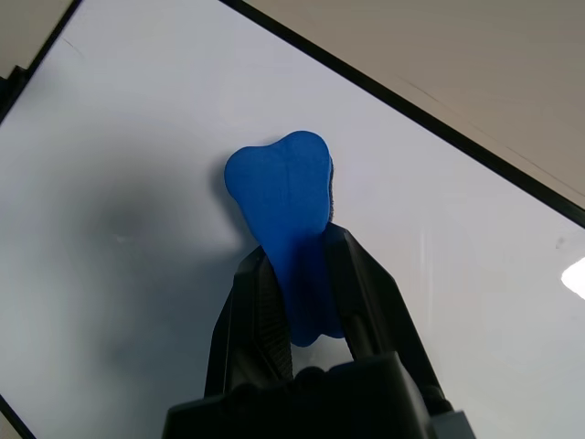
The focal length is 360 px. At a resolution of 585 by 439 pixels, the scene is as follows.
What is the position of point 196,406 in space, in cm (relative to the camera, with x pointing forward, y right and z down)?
(6.7, -1.7, 3.5)

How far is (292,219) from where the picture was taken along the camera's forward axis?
0.425ft

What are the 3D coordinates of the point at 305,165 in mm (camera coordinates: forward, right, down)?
(131, 7, -19)

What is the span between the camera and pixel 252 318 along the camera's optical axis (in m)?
0.09

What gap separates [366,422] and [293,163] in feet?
0.30

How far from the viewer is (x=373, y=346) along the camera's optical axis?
78mm

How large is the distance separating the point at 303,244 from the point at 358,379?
0.232 ft

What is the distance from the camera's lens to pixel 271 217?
129 millimetres

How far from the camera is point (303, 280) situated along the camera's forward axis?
0.423ft

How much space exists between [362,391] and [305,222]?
76 mm

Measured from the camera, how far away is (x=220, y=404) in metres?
0.07

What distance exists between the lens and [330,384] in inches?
2.46

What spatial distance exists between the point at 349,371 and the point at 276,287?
6.2 centimetres

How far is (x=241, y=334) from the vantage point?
88 millimetres

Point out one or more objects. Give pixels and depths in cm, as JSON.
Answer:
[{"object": "eraser", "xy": [281, 187], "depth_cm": 13.0}]
